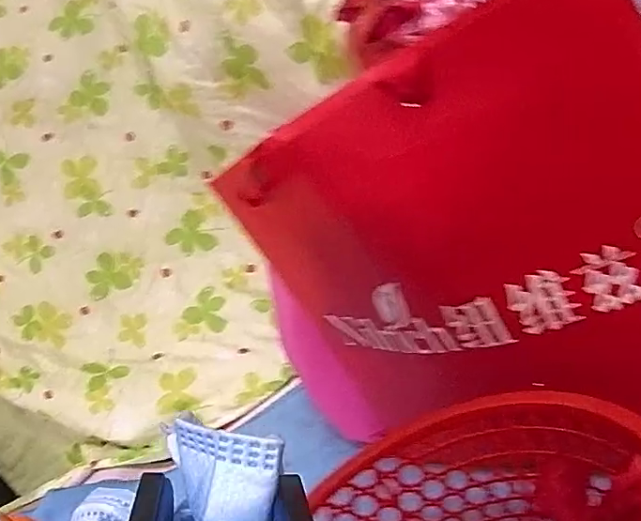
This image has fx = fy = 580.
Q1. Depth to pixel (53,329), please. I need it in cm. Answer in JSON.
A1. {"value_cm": 114.9}

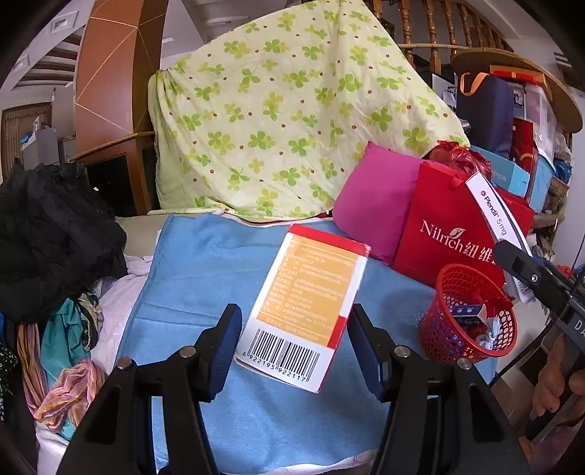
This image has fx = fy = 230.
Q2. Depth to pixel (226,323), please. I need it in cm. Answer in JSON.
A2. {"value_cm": 9.4}

